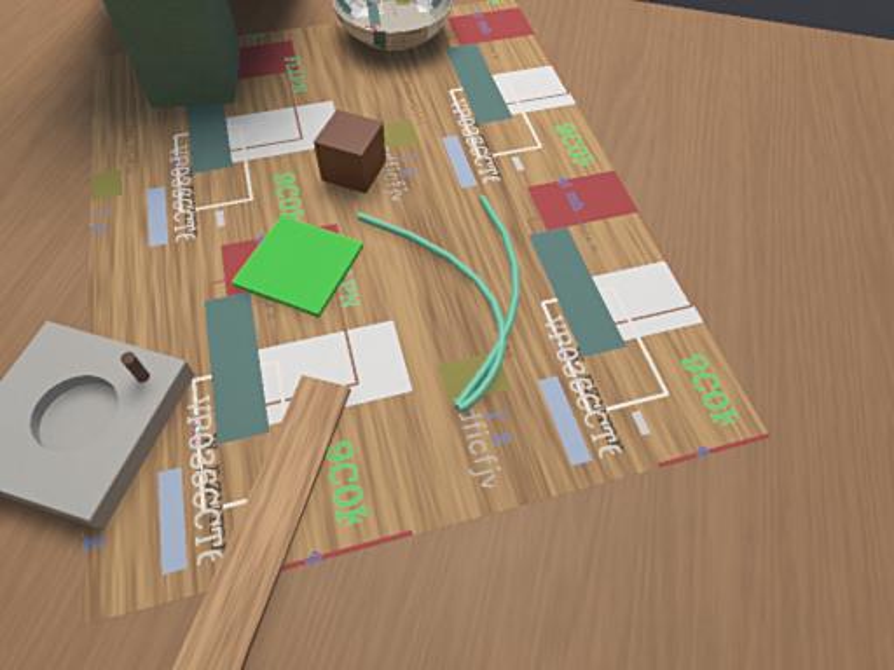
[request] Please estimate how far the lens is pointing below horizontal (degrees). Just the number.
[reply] 58
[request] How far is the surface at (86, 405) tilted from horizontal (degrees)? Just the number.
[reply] 0
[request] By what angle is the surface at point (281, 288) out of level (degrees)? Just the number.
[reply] 1
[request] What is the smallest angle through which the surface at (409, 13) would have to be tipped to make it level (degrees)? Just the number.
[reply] 1
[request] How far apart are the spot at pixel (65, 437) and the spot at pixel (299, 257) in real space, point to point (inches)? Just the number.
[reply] 6
